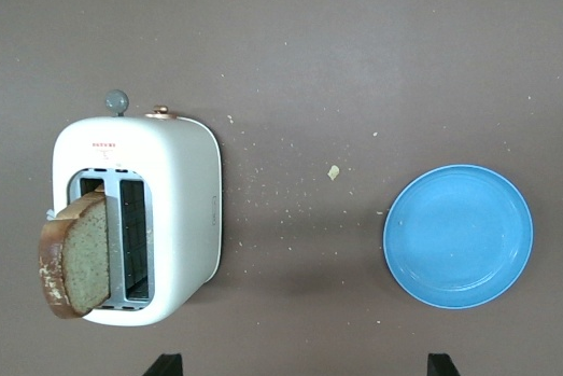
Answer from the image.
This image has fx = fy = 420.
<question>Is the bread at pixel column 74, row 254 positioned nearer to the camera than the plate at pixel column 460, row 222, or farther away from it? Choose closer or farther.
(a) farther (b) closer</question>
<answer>b</answer>
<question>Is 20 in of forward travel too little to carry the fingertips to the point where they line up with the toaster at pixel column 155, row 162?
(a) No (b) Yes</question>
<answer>a</answer>
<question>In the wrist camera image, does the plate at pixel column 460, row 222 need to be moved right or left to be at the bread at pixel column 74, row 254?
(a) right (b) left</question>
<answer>b</answer>
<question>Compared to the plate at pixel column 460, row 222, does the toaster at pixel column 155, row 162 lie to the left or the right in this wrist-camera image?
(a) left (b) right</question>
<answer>a</answer>
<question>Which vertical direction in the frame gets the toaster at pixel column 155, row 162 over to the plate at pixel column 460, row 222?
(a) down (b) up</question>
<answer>a</answer>
